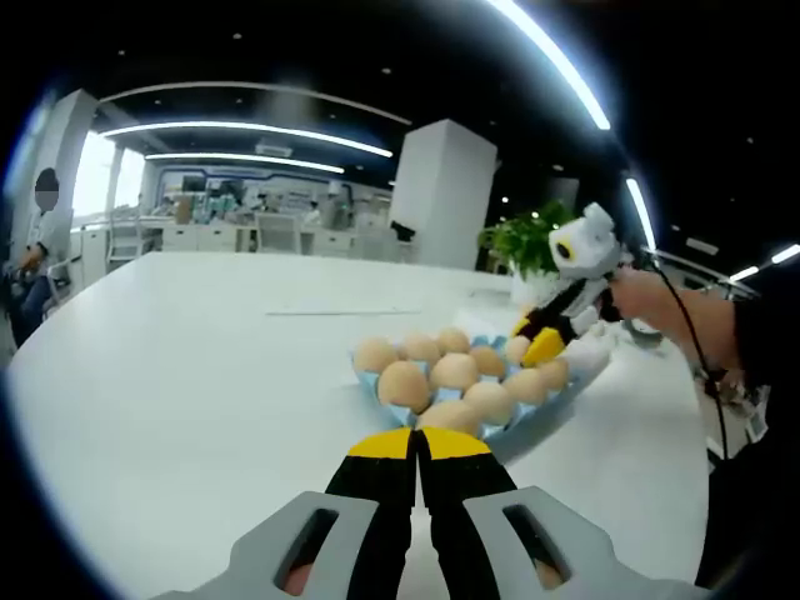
**If you crop this photo a little at a time from the bottom edge, which of the brown egg @ (456, 371) or the potted plant gets cut off first?**
The brown egg.

**If a photographer sorted just the potted plant and the brown egg @ (456, 371) into near and far layers, would the brown egg @ (456, 371) go in the background or the foreground?**
The foreground.

